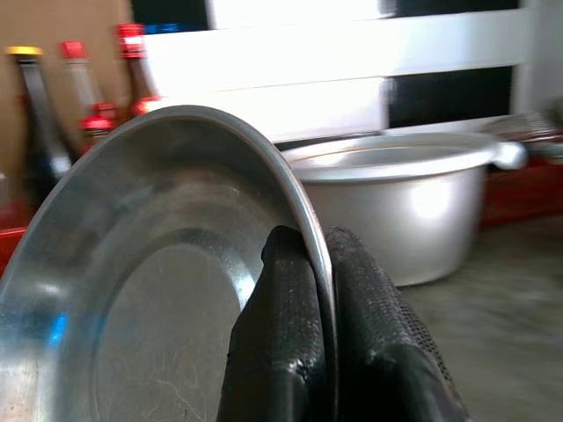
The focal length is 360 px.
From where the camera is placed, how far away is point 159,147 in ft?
0.47

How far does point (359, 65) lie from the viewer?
0.60 metres

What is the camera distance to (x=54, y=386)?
0.514 feet

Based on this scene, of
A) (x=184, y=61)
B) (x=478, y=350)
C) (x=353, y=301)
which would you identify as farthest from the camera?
(x=184, y=61)

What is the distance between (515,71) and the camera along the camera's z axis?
65.2 centimetres

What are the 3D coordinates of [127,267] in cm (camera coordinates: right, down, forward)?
(-7.1, 2.8, 16.5)

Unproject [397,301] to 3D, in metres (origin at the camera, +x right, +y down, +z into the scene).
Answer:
(0.021, 0.017, 0.064)

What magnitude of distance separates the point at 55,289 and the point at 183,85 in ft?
1.52

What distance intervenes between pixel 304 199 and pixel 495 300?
0.28 metres

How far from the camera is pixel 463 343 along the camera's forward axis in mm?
245

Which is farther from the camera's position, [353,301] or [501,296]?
[501,296]

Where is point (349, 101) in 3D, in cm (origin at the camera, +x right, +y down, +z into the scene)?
(11.9, -18.4, 61.4)

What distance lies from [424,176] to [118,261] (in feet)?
0.71

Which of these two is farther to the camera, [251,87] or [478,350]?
[251,87]

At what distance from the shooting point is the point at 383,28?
0.59 meters

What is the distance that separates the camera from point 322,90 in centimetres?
60.3

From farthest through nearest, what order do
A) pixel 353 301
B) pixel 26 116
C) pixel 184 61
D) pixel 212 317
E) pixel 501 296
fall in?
pixel 184 61
pixel 26 116
pixel 501 296
pixel 212 317
pixel 353 301

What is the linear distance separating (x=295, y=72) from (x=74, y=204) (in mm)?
496

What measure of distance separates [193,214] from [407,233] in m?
0.20

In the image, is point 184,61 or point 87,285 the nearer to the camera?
point 87,285

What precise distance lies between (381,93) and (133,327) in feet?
1.91

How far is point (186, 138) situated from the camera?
13.3cm

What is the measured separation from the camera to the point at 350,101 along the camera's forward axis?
0.61 meters
